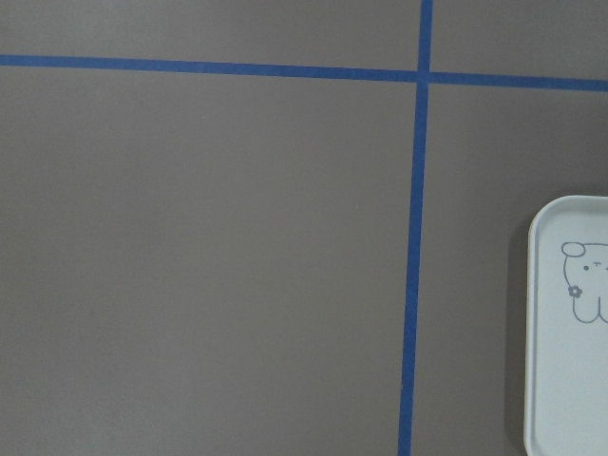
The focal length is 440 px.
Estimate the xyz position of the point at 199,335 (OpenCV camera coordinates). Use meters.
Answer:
(-0.086, 0.086, 0.361)

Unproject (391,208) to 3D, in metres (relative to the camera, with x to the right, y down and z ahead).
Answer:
(0.071, -0.018, 0.361)

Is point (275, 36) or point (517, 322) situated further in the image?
point (275, 36)

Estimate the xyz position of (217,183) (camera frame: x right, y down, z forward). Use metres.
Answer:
(-0.073, -0.039, 0.370)

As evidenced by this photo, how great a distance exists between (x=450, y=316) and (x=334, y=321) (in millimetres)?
92

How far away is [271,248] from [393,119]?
0.484 feet

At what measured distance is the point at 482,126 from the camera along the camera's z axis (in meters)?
0.362

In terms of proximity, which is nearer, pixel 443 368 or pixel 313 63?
pixel 443 368

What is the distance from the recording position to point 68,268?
0.372m

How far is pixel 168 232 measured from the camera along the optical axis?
0.369 m

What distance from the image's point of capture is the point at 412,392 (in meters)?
0.349

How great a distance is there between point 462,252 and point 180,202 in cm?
23.5

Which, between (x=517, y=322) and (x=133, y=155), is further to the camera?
(x=133, y=155)

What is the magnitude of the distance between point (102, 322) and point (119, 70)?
21.6cm

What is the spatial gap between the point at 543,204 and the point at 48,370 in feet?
1.401

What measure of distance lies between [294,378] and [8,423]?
0.795ft

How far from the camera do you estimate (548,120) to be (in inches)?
14.16

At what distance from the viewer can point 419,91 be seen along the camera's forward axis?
36.7 cm

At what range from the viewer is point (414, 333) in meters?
0.352

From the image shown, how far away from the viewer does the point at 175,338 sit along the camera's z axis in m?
0.362

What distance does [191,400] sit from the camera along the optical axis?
1.173 ft
